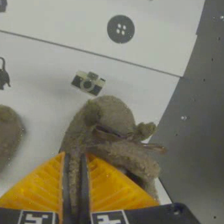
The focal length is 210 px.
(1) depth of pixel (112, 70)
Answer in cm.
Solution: 29.7 centimetres.
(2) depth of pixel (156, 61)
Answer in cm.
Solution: 29.8 centimetres.
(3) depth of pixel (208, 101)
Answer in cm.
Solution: 26.1 centimetres.
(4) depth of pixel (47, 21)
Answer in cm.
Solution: 24.0 centimetres.
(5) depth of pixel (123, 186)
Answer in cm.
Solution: 11.3 centimetres.
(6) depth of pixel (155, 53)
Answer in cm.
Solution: 29.2 centimetres.
